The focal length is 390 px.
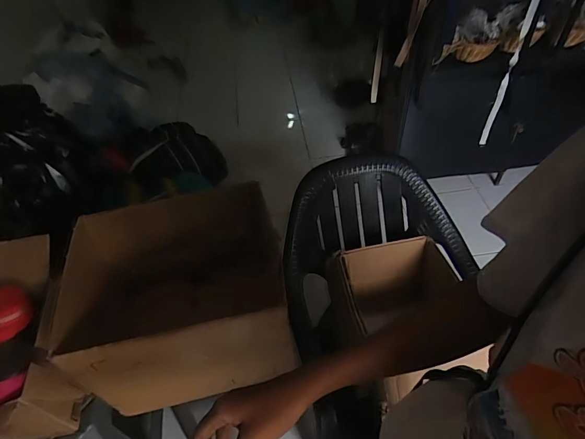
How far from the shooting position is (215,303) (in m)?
1.13

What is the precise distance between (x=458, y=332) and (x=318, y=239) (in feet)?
2.48

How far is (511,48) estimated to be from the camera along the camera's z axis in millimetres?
1504

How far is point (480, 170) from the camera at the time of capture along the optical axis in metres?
1.86

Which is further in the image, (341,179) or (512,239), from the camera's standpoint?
(341,179)

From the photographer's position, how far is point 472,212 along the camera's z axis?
6.615 ft

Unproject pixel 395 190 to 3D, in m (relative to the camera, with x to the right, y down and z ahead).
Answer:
(0.307, -0.087, 1.166)

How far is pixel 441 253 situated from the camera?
1.17 m

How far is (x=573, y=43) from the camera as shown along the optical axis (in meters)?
1.46

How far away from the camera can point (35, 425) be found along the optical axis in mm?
814

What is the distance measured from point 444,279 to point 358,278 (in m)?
0.27

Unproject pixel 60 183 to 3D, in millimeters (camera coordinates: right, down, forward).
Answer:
(-891, -137, 1495)

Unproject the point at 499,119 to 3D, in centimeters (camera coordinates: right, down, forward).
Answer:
(86.1, -41.4, 162.0)

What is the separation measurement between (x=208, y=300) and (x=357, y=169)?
0.58 meters

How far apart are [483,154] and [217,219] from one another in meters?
1.32

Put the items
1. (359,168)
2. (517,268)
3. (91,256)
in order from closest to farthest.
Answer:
(517,268)
(91,256)
(359,168)

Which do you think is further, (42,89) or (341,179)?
(42,89)

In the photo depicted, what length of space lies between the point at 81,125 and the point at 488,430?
6.069ft

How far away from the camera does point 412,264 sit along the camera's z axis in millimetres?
1173

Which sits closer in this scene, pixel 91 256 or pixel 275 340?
pixel 275 340

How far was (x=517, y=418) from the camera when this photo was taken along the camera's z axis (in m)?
0.26

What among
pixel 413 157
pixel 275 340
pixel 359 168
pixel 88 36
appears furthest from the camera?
pixel 88 36

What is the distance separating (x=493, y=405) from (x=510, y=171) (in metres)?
1.87
